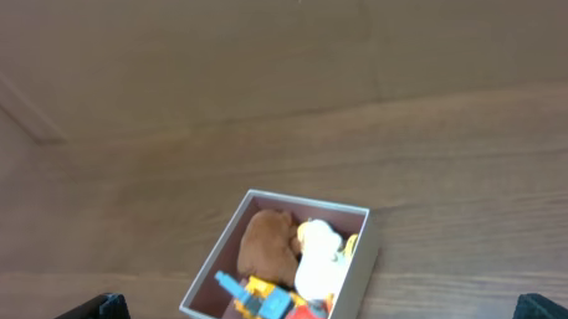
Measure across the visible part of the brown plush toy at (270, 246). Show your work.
Physical size ≈ 9.5 cm
Edges: (264, 278), (277, 212)
Size in the image = √((277 - 264)² + (278 - 212)²) = 67 px
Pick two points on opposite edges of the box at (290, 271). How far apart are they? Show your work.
Physical size ≈ 20.9 cm
Edges: (217, 244), (361, 299)
Size in the image = √((361 - 217)² + (299 - 244)²) = 154 px
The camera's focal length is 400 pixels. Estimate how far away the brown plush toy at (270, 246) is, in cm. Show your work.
Distance = focal length · physical size / size in the image = 400 · 9.5 / 67 = 56.7 cm
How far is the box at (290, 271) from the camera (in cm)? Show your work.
Distance = focal length · physical size / size in the image = 400 · 20.9 / 154 = 54.3 cm
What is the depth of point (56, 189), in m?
0.91
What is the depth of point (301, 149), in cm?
77.3
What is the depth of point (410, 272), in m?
0.55
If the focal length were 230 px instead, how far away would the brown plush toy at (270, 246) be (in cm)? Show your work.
Distance = focal length · physical size / size in the image = 230 · 9.5 / 67 = 32.6 cm
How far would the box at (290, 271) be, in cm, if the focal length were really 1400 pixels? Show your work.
Distance = focal length · physical size / size in the image = 1400 · 20.9 / 154 = 190.0 cm
